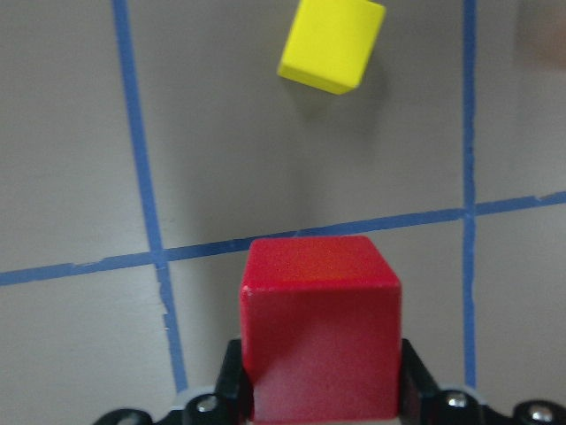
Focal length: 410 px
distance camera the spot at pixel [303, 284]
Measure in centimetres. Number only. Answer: 13.2
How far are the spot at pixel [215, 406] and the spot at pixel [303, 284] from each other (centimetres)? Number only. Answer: 4.4
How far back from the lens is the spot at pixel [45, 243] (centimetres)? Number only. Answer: 30.4
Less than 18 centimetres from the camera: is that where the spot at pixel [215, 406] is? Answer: yep
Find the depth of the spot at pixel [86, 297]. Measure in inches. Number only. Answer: 12.3
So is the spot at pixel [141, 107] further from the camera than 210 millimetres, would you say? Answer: yep
